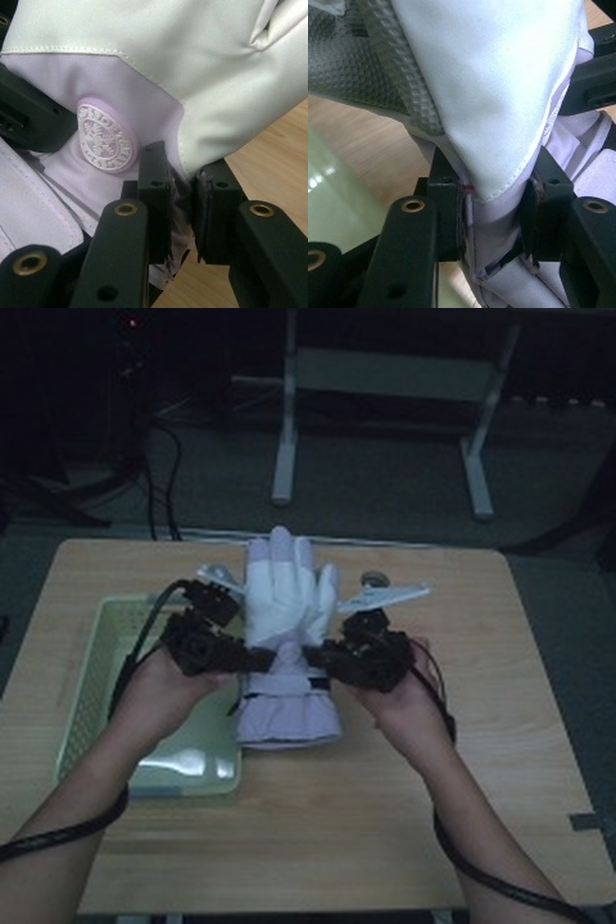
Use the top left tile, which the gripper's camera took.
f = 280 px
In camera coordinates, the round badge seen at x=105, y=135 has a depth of 92 mm.
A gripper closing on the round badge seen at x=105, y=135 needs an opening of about 27 mm.
